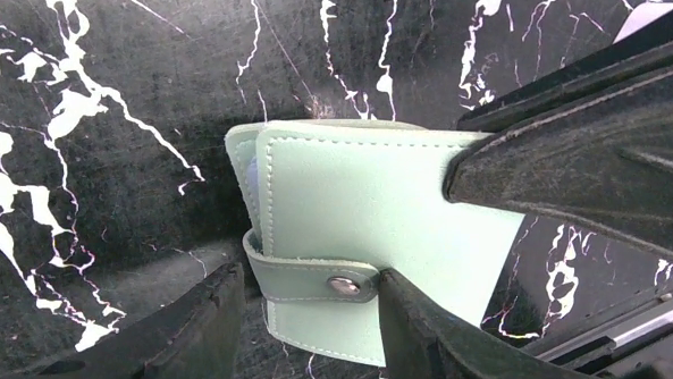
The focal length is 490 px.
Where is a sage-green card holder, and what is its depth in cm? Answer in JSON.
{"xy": [353, 215], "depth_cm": 12.8}
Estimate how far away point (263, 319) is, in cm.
21.3
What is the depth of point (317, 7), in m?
0.171
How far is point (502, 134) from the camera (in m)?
0.108
